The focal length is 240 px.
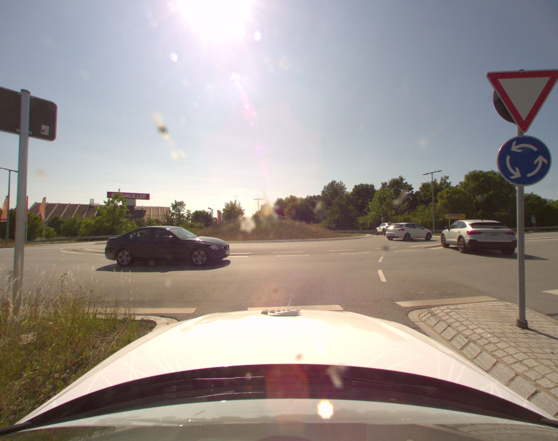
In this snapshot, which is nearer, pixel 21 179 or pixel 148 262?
pixel 21 179

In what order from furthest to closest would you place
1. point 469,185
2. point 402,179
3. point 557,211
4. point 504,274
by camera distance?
point 402,179 → point 469,185 → point 557,211 → point 504,274

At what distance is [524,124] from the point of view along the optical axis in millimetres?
2886

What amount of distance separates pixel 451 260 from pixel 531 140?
23.4ft

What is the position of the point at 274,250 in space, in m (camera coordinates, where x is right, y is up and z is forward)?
(-0.25, -1.57, 12.83)

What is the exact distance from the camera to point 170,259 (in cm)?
848

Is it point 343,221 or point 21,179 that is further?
point 343,221

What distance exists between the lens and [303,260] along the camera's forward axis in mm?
9030

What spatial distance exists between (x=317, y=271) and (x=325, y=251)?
17.0ft

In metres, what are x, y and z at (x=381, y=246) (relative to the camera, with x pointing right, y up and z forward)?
(6.12, -1.51, 14.37)

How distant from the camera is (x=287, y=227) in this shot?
26378 mm

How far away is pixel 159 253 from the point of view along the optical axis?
8466mm

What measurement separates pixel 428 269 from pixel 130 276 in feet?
29.1

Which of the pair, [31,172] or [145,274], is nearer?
[31,172]

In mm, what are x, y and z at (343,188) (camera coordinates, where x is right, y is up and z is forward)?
(20371, 10126, 76341)

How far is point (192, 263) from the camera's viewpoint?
8.40 m

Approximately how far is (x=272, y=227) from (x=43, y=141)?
2330 cm

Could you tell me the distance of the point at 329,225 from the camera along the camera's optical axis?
52.7m

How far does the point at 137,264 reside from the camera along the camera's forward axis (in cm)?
911

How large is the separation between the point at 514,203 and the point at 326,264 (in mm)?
63071

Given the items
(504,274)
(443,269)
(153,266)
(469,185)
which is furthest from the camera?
(469,185)

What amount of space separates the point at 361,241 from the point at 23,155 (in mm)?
18388

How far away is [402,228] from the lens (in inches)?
727
